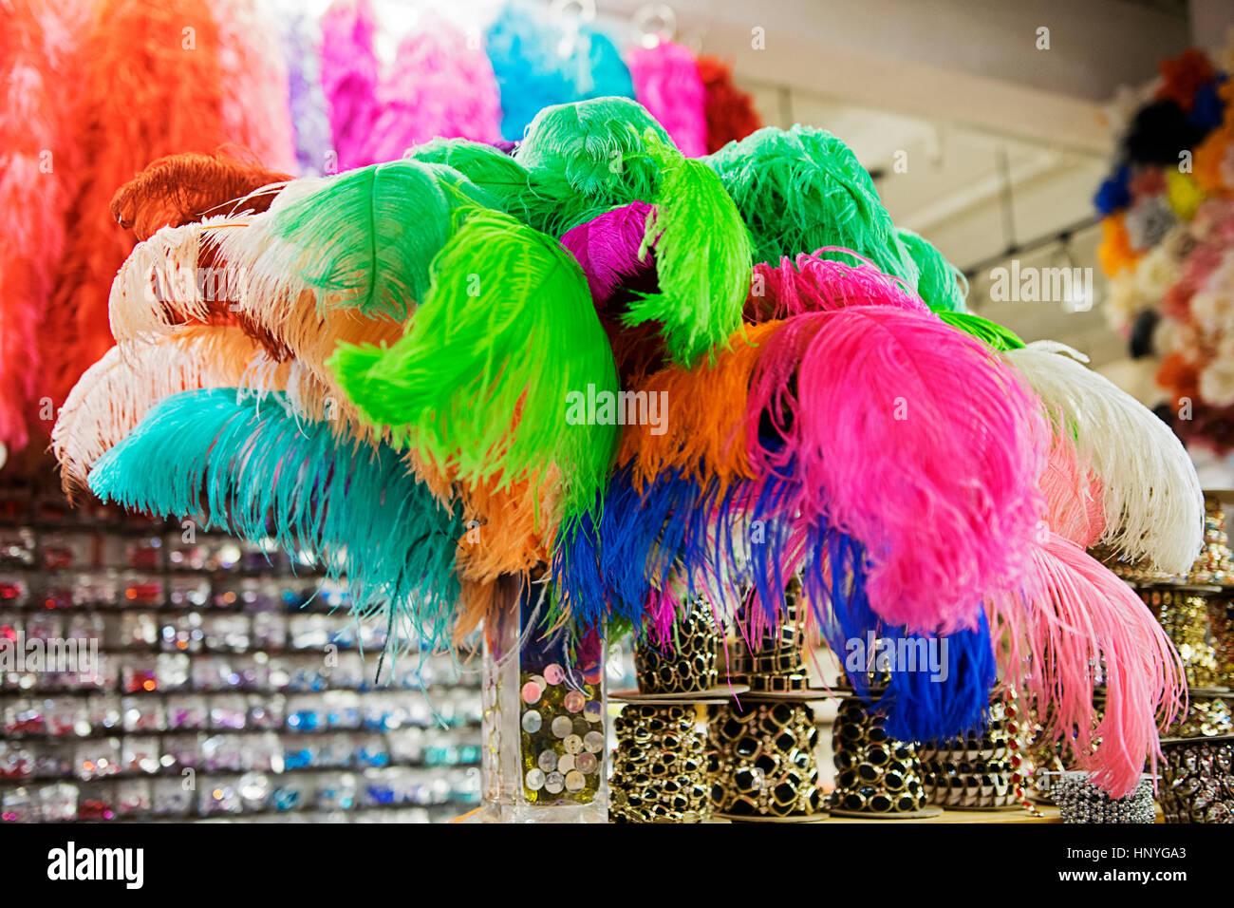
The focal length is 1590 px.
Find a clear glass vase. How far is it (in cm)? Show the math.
Pixel: (543, 719)
Endpoints: (533, 583), (551, 821)
Size in the image = sqrt((551 - 533)^2 + (821 - 583)^2) = 239 px
True size: about 21.2 cm
Depth = focal length * true size / size in the image = 1590 * 21.2 / 239 = 141.0 cm
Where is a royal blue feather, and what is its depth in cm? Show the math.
Pixel: (906, 685)
Endpoints: (810, 561), (978, 729)
Size in the image = sqrt((978 - 810)^2 + (729 - 561)^2) = 238 px
True size: about 19.2 cm
Depth = focal length * true size / size in the image = 1590 * 19.2 / 238 = 128.3 cm
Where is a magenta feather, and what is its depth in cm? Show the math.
Pixel: (905, 455)
Endpoints: (798, 316), (1008, 588)
Size in the image = sqrt((1008 - 798)^2 + (588 - 316)^2) = 344 px
True size: about 24.2 cm
Depth = focal length * true size / size in the image = 1590 * 24.2 / 344 = 111.9 cm
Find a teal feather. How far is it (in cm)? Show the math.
Pixel: (294, 500)
Endpoints: (135, 428), (457, 580)
Size in the image = sqrt((457 - 135)^2 + (580 - 428)^2) = 356 px
True size: about 31.0 cm
Depth = focal length * true size / size in the image = 1590 * 31.0 / 356 = 138.5 cm
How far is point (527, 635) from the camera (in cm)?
139.9
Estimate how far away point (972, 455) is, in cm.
110.6
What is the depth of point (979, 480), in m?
1.101
